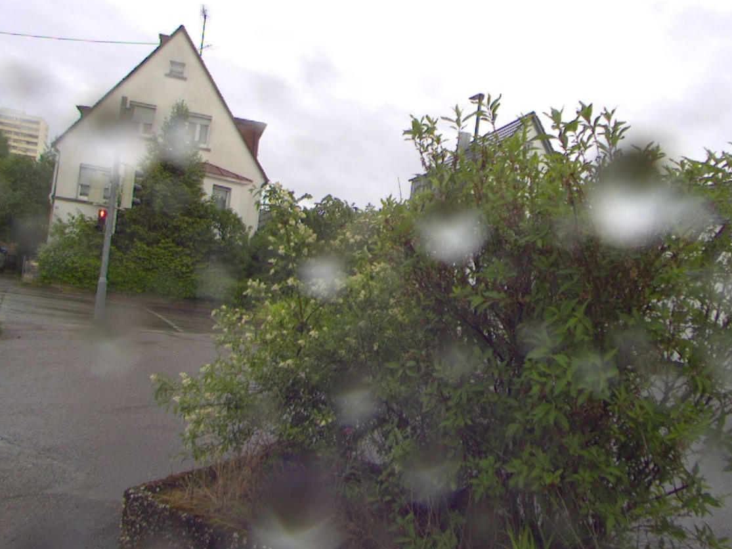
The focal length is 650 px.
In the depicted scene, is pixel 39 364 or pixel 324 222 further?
pixel 324 222

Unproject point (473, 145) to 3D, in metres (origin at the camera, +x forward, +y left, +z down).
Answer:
(2.49, -0.42, -0.48)

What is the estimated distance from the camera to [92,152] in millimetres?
26776

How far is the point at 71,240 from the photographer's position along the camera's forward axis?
24.4m

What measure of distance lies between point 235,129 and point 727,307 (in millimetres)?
27516

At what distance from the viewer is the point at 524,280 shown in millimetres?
2092

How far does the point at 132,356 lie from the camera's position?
337 inches

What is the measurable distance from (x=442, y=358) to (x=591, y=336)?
81 centimetres

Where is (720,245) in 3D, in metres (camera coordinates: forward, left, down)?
(2.37, -1.31, -0.10)

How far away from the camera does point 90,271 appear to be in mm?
23852

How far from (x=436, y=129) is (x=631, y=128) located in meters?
0.71

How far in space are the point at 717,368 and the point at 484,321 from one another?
2.85 ft

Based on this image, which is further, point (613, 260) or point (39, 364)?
point (39, 364)

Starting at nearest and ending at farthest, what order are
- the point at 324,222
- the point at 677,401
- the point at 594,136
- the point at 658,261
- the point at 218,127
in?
the point at 658,261 < the point at 594,136 < the point at 677,401 < the point at 218,127 < the point at 324,222

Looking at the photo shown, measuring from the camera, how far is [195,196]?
25.5 meters

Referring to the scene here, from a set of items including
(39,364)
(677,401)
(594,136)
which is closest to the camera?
(594,136)

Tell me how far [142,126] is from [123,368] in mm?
21955

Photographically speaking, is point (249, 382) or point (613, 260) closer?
point (613, 260)

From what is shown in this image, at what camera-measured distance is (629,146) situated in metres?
2.16

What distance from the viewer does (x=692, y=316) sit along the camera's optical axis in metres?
2.23

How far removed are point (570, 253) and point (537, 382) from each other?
56 cm

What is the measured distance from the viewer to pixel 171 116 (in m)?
27.6

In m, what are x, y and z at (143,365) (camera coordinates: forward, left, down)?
(8.10, 2.77, 1.09)
